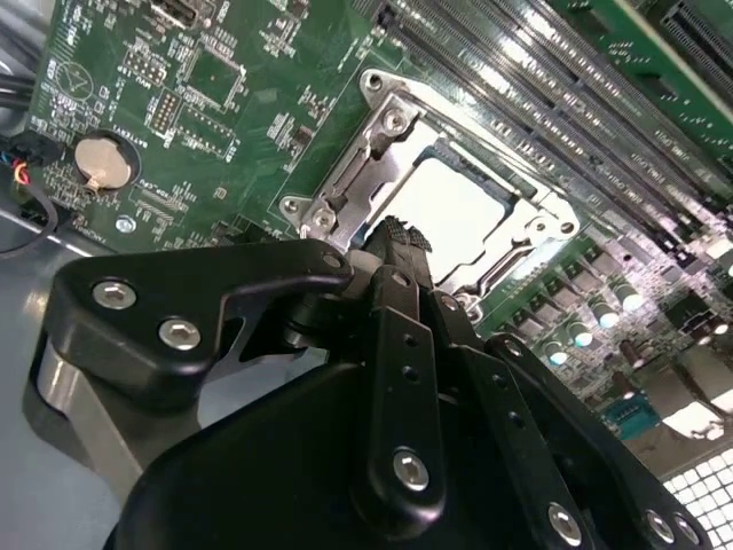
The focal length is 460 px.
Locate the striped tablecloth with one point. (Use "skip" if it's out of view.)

skip

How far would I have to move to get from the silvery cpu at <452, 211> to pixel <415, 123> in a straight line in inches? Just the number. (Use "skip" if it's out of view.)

1.4

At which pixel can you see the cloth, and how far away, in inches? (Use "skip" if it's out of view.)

skip

